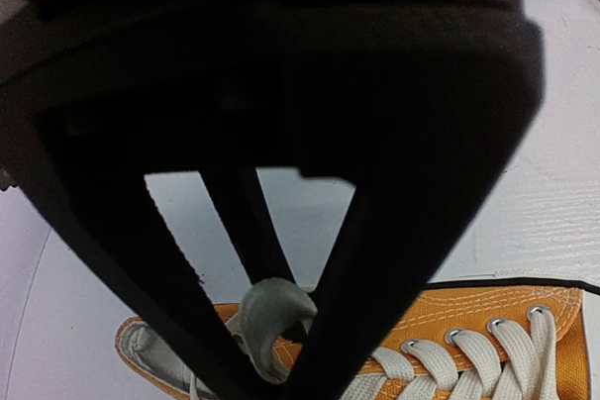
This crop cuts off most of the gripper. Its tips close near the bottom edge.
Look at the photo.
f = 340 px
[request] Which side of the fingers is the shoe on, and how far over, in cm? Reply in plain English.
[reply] Roughly 6.4cm right.
